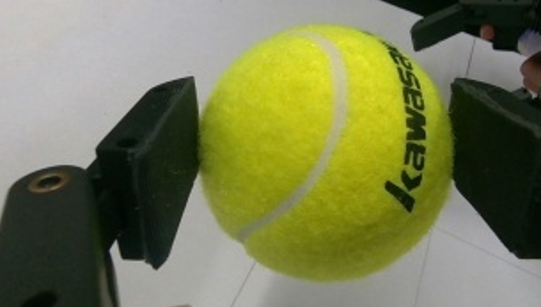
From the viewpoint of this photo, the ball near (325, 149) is 6.7 centimetres away.
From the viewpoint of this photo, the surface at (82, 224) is 6.1 centimetres away.
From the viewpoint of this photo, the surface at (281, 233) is 7.3 centimetres away.
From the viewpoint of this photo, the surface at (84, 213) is 6.3 centimetres away.
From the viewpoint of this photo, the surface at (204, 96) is 29.0 centimetres away.
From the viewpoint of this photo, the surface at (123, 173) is 7.1 centimetres away.
